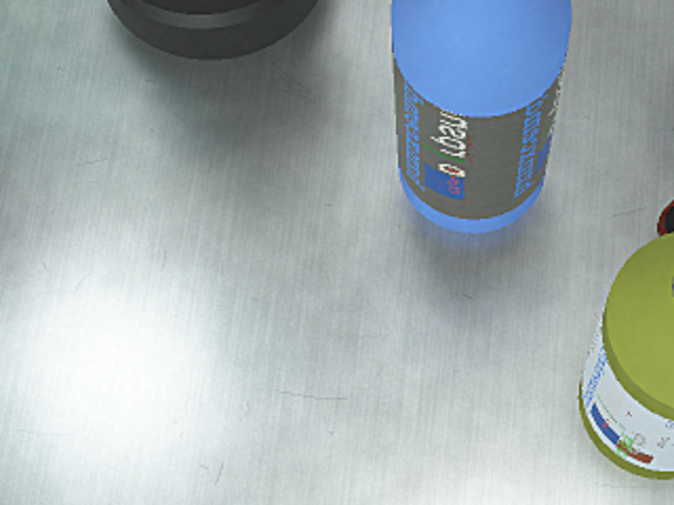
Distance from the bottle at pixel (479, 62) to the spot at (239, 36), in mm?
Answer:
Approximately 168 millimeters
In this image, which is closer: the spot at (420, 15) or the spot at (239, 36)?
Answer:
The spot at (420, 15)
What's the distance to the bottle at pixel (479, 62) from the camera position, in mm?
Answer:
Approximately 494 millimeters
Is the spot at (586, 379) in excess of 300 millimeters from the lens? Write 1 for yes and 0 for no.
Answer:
1
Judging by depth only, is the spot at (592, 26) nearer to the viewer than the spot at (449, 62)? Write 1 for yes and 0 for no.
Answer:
0
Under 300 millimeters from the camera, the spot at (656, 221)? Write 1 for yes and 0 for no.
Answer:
0
